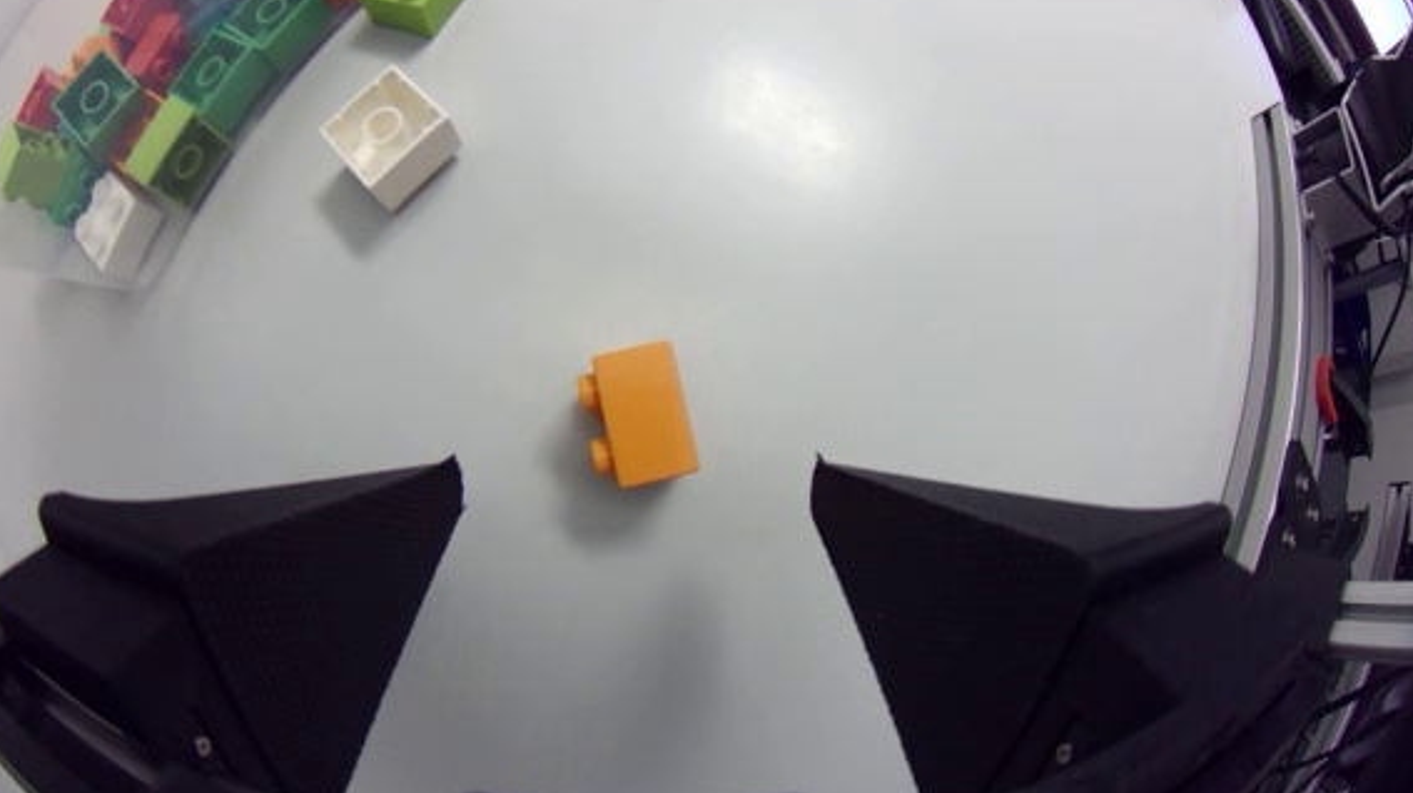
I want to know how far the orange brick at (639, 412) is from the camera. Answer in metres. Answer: About 0.129 metres from the camera.
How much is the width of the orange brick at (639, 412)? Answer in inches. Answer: Probably around 0.8 inches.
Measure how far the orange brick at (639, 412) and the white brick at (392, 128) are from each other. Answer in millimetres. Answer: ~111 millimetres
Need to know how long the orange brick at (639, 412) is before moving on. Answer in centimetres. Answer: My estimate is 3.2 centimetres.
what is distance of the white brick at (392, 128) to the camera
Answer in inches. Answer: It's roughly 6.0 inches from the lens.
